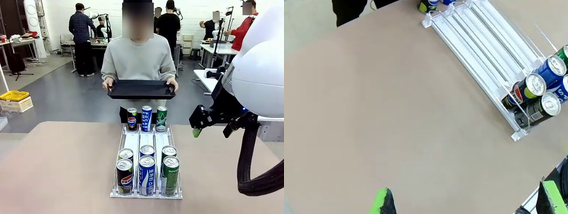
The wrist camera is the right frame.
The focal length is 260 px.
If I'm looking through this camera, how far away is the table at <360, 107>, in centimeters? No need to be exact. 55 cm
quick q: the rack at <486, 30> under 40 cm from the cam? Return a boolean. false
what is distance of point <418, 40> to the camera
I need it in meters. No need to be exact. 0.64 m
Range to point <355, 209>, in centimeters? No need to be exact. 48 cm
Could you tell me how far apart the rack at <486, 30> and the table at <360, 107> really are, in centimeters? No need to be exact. 40 cm
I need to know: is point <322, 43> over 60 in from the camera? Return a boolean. false
